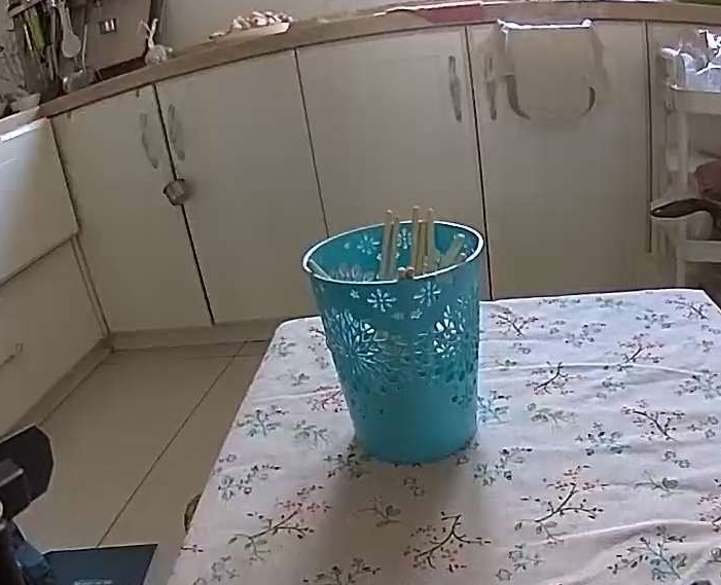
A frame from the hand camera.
The distance between the camera and the spot at pixel (48, 267) comes out to 5 ft.
The range from the camera to the spot at pixel (569, 49) is 4 ft.
Weighing the spot at pixel (475, 4) against the spot at pixel (368, 370) for camera distance, the nearer is the spot at pixel (368, 370).
The spot at pixel (336, 207) sits 5 ft from the camera.
The spot at pixel (485, 120) has a depth from the camera of 4 ft.
